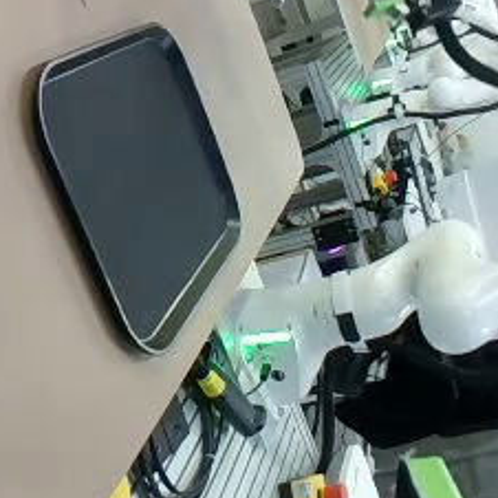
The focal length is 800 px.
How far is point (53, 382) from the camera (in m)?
0.55
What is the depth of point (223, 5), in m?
1.24
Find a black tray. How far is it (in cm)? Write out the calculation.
Location: (126, 139)
Endpoints: (91, 49), (193, 304)
Span in pixels = √((193 - 91)² + (304 - 49)²) = 275 px
Actual span ≈ 27.2 cm
Distance from the camera = focal length × actual span / span in pixels = 800 × 27.2 / 275 = 79.1 cm
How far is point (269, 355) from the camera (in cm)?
118.6
